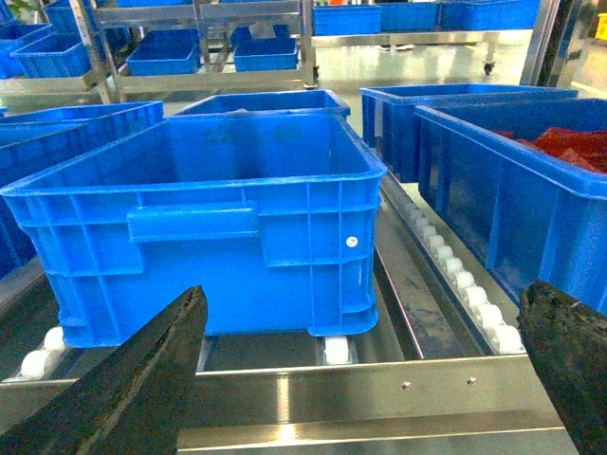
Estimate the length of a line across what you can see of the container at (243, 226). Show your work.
True span ≈ 29.1 cm
Edge pixels: (31, 236), (373, 220)
Span in pixels = √((373 - 31)² + (236 - 220)²) = 342 px
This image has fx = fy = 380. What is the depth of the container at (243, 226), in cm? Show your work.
Distance from the camera = focal length · true span / span in pixels = 380 · 29.1 / 342 = 32.3 cm
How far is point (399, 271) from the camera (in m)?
0.456
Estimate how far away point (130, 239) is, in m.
0.305
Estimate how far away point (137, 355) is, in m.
0.074
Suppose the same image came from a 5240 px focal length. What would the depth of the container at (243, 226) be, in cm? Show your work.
Distance from the camera = focal length · true span / span in pixels = 5240 · 29.1 / 342 = 445.9 cm
